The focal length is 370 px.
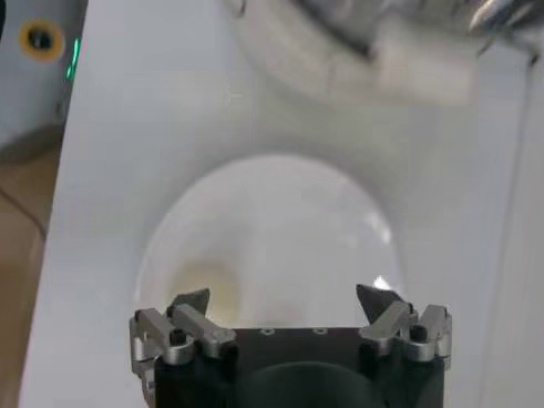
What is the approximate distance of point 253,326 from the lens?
16.58 inches

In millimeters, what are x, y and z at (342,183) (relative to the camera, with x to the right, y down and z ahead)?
(83, -24, 432)

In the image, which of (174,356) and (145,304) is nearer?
(174,356)

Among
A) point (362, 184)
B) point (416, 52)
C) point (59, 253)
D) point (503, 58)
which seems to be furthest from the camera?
point (503, 58)

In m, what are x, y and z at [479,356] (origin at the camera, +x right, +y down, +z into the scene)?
(0.297, 0.218, 0.521)

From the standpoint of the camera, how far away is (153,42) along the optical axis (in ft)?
1.27

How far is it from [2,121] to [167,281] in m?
0.73

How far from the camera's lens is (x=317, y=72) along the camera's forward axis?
345mm

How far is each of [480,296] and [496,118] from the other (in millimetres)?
254

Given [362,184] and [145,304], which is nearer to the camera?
[145,304]

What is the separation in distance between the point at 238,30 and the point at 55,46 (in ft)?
2.14

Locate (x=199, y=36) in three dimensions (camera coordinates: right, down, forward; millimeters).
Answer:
(-79, -182, 400)

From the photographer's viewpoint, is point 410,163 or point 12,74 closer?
point 410,163

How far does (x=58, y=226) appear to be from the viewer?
1.191ft

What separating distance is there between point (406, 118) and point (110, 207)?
1.224ft

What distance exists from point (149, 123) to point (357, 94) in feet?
0.71

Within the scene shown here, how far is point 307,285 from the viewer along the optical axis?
0.44 metres

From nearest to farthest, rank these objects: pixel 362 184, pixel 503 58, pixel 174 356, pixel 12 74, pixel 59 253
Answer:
pixel 174 356
pixel 59 253
pixel 362 184
pixel 503 58
pixel 12 74

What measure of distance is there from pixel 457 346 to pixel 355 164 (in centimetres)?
29.8

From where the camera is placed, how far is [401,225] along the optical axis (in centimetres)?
47.9

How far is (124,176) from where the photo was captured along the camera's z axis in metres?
0.38

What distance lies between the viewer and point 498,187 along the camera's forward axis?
0.52 metres

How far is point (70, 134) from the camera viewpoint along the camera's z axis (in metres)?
0.36
